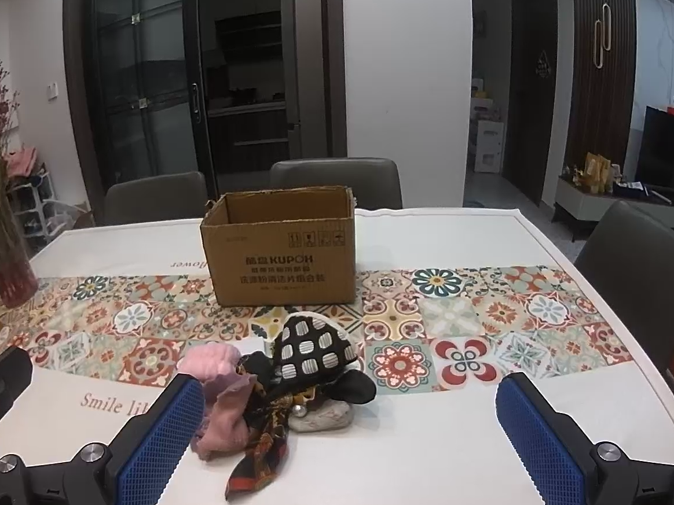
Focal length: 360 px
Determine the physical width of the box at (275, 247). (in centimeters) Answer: Approx. 22.8 cm
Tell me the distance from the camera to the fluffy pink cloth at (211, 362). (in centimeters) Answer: Approx. 38.5 cm
